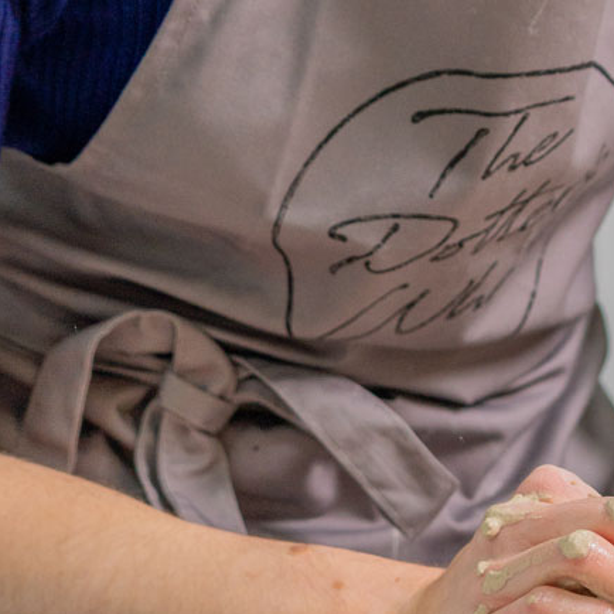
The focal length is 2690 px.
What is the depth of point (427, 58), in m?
0.957
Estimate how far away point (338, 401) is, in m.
1.023
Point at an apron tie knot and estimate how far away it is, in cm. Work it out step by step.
Location: (195, 408)
Edges: (38, 378), (454, 480)
Size in pixels = √((454 - 38)² + (480 - 378)²) = 428 px
Real size ≈ 16.0 cm
Distance from the camera = focal length · real size / size in pixels = 2690 · 16.0 / 428 = 100.6 cm
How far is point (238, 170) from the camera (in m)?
0.951
